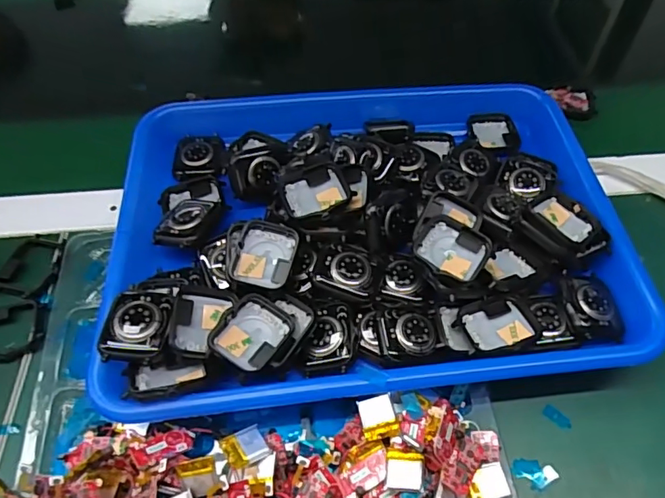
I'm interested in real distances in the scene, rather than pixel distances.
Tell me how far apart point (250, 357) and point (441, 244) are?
13.1cm

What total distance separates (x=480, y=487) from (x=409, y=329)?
0.09 meters

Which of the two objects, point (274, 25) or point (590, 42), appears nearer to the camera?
point (274, 25)

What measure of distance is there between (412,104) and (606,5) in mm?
1520

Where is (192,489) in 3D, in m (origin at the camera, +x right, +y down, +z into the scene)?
(-0.070, 0.121, 0.261)

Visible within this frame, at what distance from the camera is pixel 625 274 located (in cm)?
30.3

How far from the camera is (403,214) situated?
0.33 meters

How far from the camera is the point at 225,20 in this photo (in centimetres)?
116.4

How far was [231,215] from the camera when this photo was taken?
1.187 ft

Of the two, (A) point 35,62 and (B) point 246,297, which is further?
(A) point 35,62

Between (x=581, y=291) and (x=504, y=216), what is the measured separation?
0.220ft

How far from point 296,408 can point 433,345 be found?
8.7cm

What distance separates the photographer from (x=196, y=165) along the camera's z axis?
388 mm

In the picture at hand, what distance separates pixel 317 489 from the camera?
0.25m

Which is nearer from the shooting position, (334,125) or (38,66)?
(334,125)

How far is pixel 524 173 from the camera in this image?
1.159ft

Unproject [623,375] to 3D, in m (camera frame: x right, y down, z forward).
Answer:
(0.182, 0.079, 0.307)

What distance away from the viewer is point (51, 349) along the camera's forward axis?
1.054 ft

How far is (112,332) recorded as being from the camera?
28.5 cm

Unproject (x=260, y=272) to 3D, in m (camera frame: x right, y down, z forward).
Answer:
(-0.043, 0.014, 0.312)

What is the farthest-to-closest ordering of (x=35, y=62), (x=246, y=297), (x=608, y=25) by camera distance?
1. (x=608, y=25)
2. (x=35, y=62)
3. (x=246, y=297)

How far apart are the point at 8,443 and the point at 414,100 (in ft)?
1.21

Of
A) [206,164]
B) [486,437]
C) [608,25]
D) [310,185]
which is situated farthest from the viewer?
[608,25]
